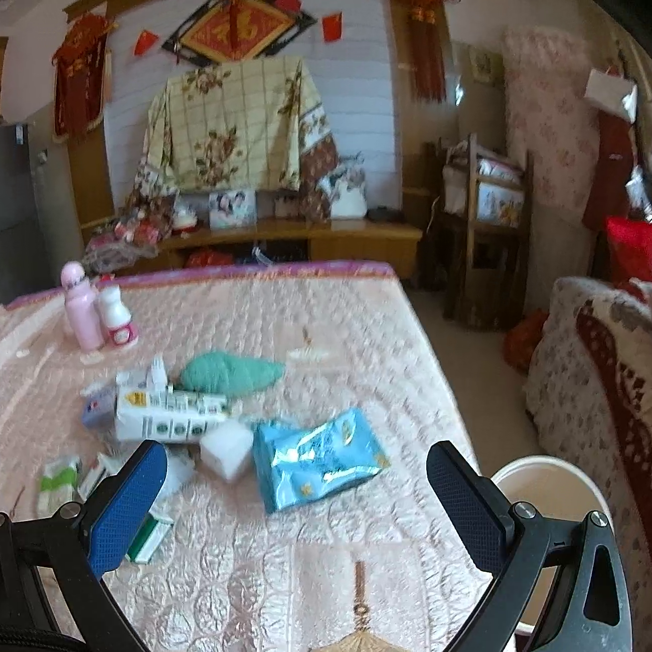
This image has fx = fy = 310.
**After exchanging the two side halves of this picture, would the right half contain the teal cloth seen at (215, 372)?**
yes

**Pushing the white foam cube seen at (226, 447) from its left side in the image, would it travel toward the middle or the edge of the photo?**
the middle

